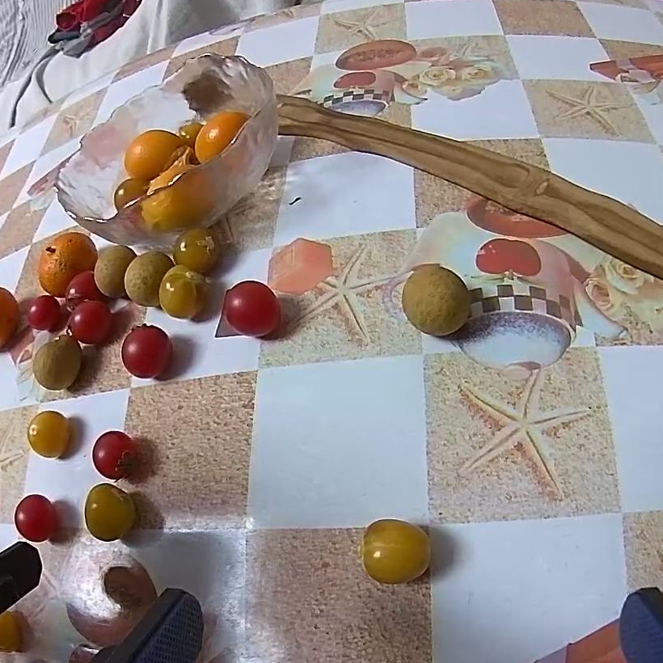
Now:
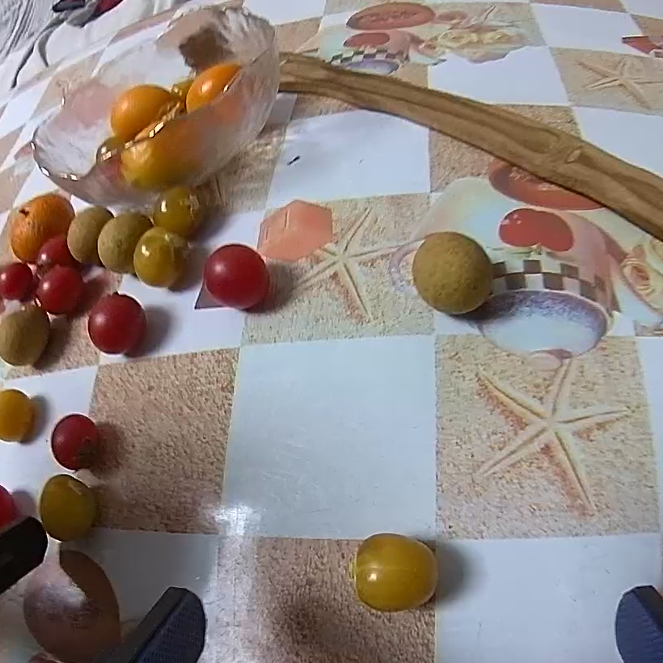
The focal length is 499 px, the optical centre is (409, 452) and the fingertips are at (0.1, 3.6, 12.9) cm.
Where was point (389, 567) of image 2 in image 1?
[390, 545]
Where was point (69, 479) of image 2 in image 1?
[111, 487]
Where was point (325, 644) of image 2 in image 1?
[339, 617]
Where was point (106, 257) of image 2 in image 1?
[133, 292]
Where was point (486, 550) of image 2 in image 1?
[472, 531]
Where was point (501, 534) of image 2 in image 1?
[484, 518]
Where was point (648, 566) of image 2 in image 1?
[612, 541]
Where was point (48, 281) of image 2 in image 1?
[80, 314]
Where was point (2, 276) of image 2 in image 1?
[31, 309]
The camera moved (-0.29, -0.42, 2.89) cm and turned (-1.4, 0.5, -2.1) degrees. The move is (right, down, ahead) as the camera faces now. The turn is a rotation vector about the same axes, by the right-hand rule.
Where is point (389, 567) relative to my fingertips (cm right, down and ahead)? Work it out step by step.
In image 1: (390, 545)
Lens distortion: small
Corrected for the turn = (390, 545) rotated by (1.4, -0.5, 2.1) degrees = (383, 532)
Parallax in y = 532 - 567 = -35 px
Pixels from centre = 532 - 452 = 80 px
Depth = (focal length × move down - pixels from centre × move ahead) / parallax = (499 × (-0.42) - 80 × 2.89) / (-35) = (-209.58 - 231.2) / (-35) = -440.78 / (-35) = 12.6 cm
Right of the camera = (x - centre x) × depth / focal length = (389 - 409) × 12.6 / 499 = -0.5 cm
Down from the camera = (y - centre y) × depth / focal length = (567 - 452) × 12.6 / 499 = 2.9 cm
Offset = (right, down, depth) - fingertips = (-0.5, 2.9, 12.6) - (0.1, 3.6, 12.9) = (-0.6, -0.7, -0.3) cm
Between the fingers? yes
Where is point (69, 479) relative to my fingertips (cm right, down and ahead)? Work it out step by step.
In image 1: (111, 487)
Lens distortion: too large to triangulate
Depth by eye ≈ 14.0 cm
Right of the camera ≈ -11.5 cm
Down from the camera ≈ 0.9 cm
Offset = (right, down, depth) - fingertips = (-11.5, 0.9, 14.0) - (0.1, 3.6, 12.9) = (-11.6, -2.7, 1.1) cm
Between the fingers? no
